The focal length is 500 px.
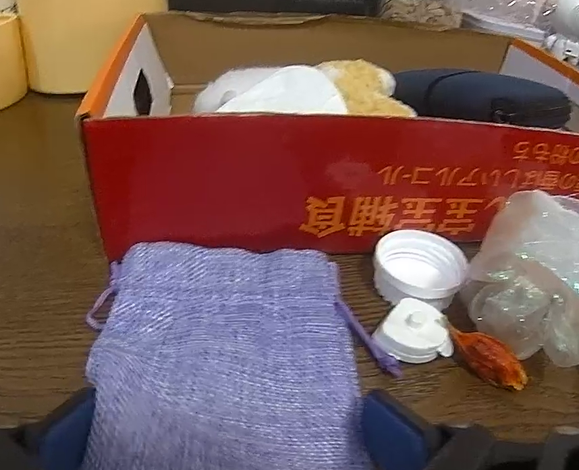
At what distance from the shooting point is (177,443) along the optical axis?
0.14 meters

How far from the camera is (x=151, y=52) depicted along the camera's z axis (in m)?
0.34

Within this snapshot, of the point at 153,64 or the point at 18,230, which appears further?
the point at 153,64

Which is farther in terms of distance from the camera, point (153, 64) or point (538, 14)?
point (538, 14)

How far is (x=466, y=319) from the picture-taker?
0.20m

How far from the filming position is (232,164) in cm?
19.1

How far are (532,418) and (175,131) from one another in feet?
0.55

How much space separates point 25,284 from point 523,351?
0.21 meters

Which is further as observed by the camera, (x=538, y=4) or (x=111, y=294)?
(x=538, y=4)

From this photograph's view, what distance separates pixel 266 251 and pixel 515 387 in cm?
11.9

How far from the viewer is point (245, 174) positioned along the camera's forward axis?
0.20 metres

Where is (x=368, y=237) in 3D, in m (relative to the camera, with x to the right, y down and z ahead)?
(0.035, 0.001, 0.225)

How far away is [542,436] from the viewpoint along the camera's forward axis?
156 millimetres

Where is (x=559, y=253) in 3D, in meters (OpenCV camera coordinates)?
(0.095, 0.005, 0.158)

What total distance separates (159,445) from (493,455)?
0.324 feet

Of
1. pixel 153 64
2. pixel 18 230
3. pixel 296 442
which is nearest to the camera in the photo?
pixel 296 442

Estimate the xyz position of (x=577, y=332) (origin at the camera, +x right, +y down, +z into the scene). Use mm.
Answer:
(104, 32, 157)

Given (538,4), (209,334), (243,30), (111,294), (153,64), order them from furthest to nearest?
(538,4) > (243,30) > (153,64) > (111,294) > (209,334)

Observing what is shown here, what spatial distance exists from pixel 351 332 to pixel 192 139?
9.4 centimetres

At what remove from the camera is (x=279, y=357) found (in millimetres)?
172

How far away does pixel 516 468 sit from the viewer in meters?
0.08

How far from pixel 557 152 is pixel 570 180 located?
0.02m

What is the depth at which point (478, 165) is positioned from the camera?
0.21 meters
